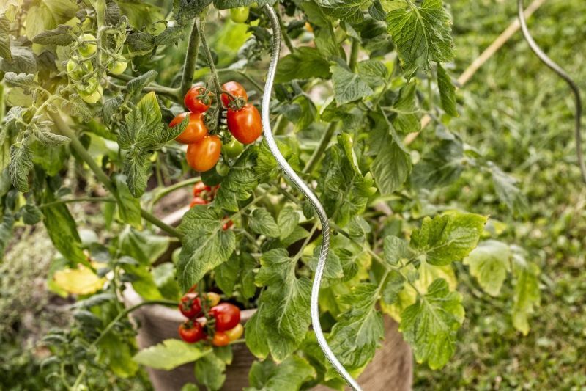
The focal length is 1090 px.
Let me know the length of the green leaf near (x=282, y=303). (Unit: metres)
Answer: 0.105 metres
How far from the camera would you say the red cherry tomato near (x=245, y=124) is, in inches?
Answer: 38.7 inches
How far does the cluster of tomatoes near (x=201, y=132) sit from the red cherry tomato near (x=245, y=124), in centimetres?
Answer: 4.1 centimetres
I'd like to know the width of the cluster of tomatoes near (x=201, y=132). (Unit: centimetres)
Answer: 7.6 centimetres
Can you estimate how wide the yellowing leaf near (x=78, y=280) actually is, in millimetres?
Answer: 36 millimetres
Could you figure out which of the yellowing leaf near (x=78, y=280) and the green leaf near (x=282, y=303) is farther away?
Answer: the yellowing leaf
